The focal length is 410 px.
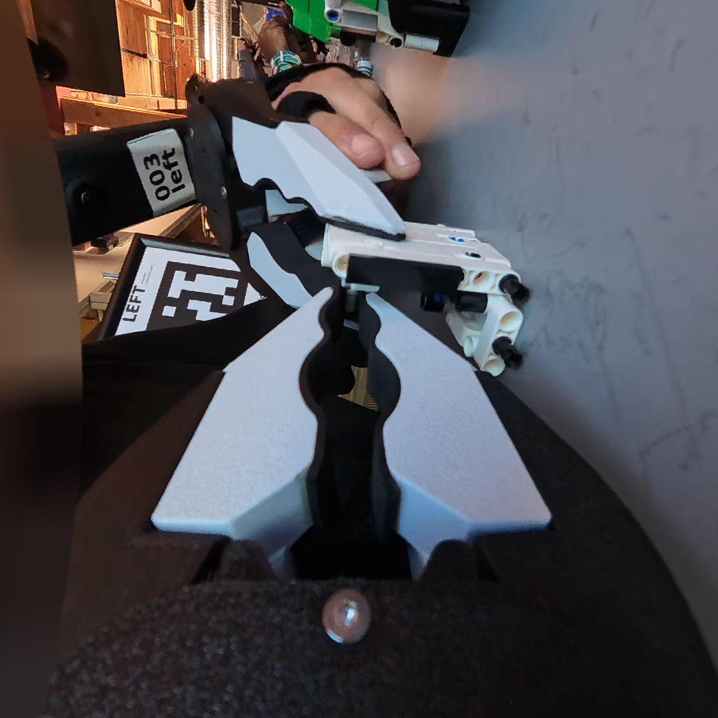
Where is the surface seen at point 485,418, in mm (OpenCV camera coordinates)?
(26, 12, 84)

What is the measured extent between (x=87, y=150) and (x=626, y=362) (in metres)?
0.222

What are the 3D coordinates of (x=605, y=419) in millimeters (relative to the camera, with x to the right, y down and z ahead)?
(52, 12, 87)

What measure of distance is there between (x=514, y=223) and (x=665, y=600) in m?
0.102

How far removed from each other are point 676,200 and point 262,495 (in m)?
0.089

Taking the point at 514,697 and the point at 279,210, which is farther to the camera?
the point at 279,210

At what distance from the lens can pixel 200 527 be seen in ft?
0.213

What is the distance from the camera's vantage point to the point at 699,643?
5.3cm

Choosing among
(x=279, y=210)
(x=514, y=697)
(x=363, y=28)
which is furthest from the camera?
(x=279, y=210)

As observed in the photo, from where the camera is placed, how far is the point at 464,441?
0.079 metres

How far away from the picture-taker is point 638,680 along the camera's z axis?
0.155 ft

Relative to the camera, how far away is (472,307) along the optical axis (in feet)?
0.404

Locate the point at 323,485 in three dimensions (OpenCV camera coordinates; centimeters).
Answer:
(-2.5, 8.3, 27.8)

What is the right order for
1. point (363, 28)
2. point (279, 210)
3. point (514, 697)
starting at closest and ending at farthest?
point (514, 697) → point (363, 28) → point (279, 210)

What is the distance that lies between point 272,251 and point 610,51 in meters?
0.139

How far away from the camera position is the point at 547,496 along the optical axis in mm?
69

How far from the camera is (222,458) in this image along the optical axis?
0.247ft

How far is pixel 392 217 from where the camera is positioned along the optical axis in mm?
125

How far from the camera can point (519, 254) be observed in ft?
0.400

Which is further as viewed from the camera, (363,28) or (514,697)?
(363,28)

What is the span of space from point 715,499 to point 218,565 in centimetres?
7.6

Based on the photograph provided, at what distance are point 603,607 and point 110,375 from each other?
0.367 metres
